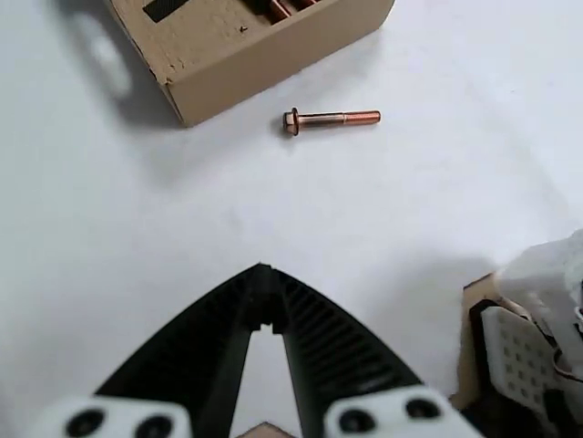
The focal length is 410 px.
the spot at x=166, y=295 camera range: 28.6 cm.
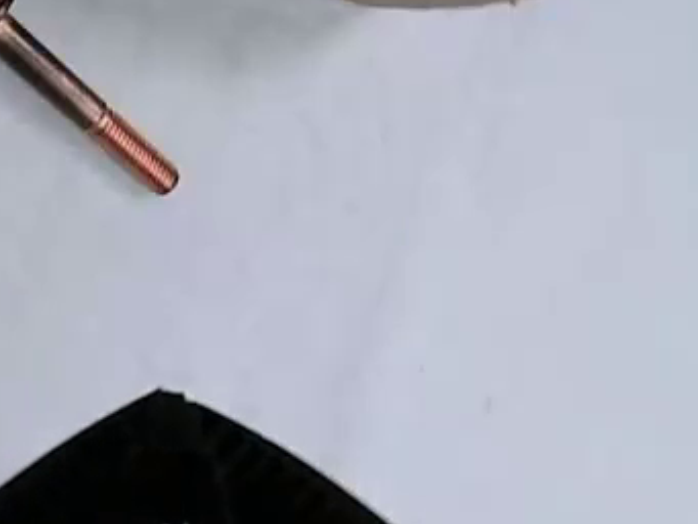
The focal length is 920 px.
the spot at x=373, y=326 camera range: 31.5 cm.
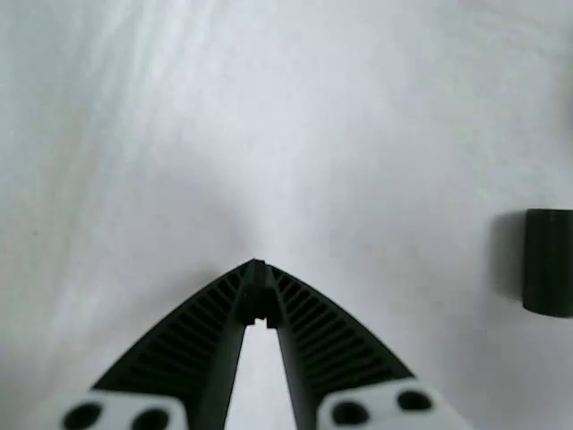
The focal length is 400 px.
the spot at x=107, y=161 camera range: 14.0 cm.
